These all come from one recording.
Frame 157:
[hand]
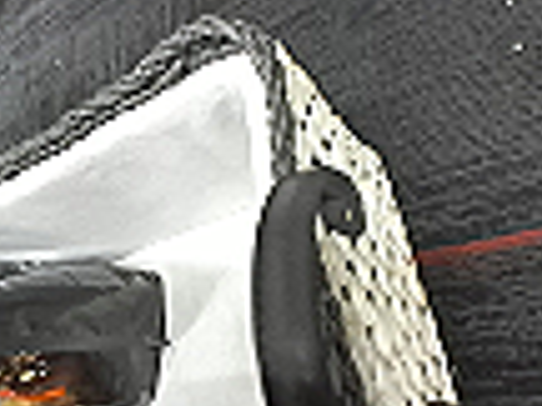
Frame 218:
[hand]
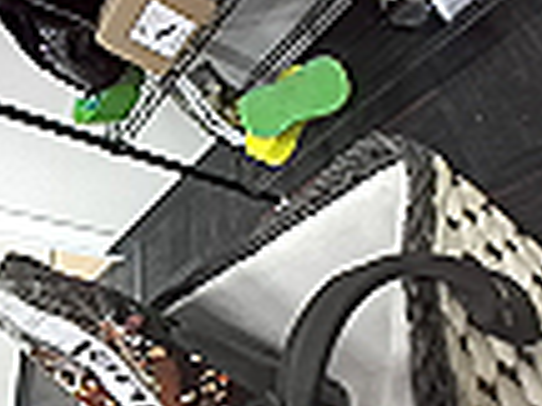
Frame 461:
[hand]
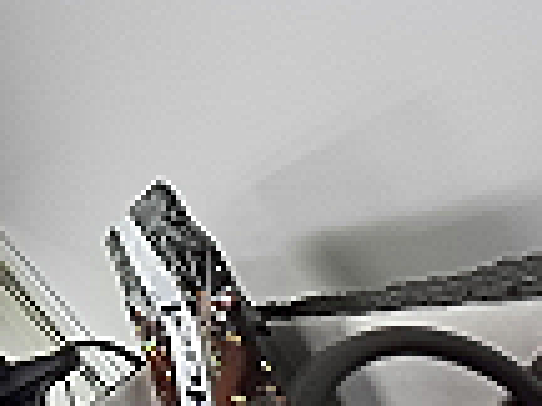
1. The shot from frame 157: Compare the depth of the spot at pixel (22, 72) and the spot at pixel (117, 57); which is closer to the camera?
The spot at pixel (117, 57)
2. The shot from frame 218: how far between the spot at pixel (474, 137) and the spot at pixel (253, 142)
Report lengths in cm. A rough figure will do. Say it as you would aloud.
Forty-seven centimetres
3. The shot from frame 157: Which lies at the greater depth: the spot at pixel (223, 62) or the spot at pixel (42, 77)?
The spot at pixel (42, 77)
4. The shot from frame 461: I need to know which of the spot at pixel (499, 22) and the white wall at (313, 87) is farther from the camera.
The white wall at (313, 87)
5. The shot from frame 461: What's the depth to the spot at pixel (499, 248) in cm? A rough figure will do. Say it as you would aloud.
Thirty-eight centimetres
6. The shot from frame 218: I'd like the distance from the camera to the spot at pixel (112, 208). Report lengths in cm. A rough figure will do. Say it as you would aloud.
One hundred seventy-nine centimetres
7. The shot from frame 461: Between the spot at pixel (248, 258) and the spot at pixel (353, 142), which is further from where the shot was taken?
The spot at pixel (248, 258)
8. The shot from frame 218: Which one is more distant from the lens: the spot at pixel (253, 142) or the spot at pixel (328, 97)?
The spot at pixel (253, 142)
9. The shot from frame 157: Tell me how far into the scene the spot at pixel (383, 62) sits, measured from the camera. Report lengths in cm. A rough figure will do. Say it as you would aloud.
Thirty-three centimetres
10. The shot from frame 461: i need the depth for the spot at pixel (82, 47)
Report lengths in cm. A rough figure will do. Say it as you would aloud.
Fifty-seven centimetres
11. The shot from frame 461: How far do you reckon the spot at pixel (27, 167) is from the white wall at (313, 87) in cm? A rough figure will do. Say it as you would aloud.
Eighty centimetres
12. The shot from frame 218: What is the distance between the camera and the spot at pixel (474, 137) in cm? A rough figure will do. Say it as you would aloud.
Ninety-six centimetres
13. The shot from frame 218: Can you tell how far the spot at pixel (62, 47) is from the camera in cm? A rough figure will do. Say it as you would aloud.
Seventy-one centimetres
